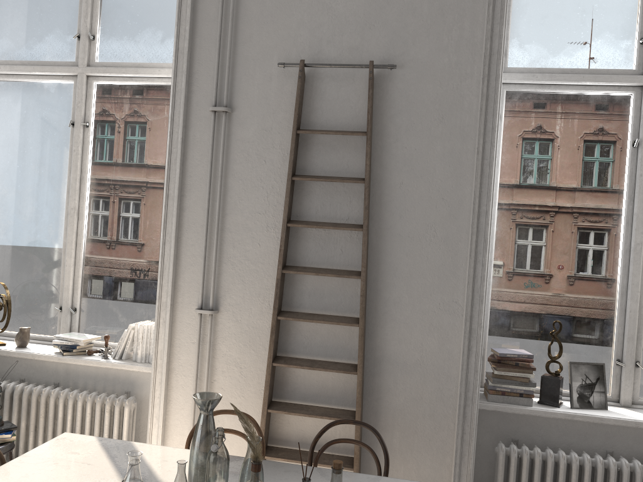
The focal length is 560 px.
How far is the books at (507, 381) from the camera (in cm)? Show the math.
Edges: (486, 377), (536, 385)
Real size ≈ 29.8 cm
Size in pixels = √((536 − 486)² + (385 − 377)²) = 51 px
Depth = focal length × real size / size in pixels = 560 × 29.8 / 51 = 327.2 cm
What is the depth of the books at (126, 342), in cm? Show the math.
Edges: (131, 324), (122, 359)
Real size ≈ 24.0 cm
Size in pixels = √((131 − 122)² + (359 − 324)²) = 36 px
Depth = focal length × real size / size in pixels = 560 × 24.0 / 36 = 373.3 cm
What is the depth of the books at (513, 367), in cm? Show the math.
Edges: (491, 364), (536, 368)
Real size ≈ 26.5 cm
Size in pixels = √((536 − 491)² + (368 − 364)²) = 45 px
Depth = focal length × real size / size in pixels = 560 × 26.5 / 45 = 329.8 cm
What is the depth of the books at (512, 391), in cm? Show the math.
Edges: (484, 387), (533, 397)
Real size ≈ 29.6 cm
Size in pixels = √((533 − 484)² + (397 − 387)²) = 50 px
Depth = focal length × real size / size in pixels = 560 × 29.6 / 50 = 331.5 cm
